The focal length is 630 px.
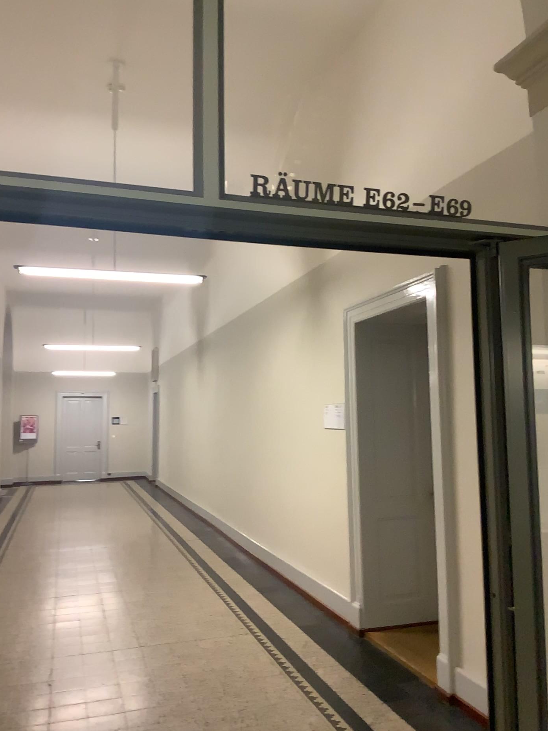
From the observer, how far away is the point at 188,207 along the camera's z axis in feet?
5.21

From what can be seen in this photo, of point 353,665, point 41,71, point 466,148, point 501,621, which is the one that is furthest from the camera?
point 353,665

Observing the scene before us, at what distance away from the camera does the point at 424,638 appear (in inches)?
175

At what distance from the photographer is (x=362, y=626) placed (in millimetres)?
4669

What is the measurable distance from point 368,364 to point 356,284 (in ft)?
2.07

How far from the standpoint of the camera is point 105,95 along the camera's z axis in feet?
5.16

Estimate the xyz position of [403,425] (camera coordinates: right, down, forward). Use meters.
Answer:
(1.03, 0.48, 4.97)

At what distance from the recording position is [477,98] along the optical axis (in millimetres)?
3466

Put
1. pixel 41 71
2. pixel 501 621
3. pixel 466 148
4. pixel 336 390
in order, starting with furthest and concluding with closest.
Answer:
pixel 336 390
pixel 466 148
pixel 501 621
pixel 41 71

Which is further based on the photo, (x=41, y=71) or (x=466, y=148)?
(x=466, y=148)

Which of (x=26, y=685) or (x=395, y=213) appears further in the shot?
(x=26, y=685)

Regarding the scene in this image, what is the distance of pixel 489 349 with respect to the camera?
1.79 metres

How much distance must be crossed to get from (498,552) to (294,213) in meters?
1.09

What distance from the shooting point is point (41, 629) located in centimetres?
470

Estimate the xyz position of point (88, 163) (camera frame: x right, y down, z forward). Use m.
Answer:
(-0.45, -0.49, 1.52)

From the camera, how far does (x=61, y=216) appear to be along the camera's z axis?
1522mm

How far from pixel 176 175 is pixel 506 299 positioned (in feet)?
3.17

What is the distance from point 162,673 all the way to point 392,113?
4053 millimetres

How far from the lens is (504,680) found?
1.64 metres

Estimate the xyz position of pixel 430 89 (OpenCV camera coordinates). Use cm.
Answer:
(99, -174, 394)

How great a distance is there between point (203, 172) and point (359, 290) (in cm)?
319

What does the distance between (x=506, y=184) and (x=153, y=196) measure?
2319 millimetres
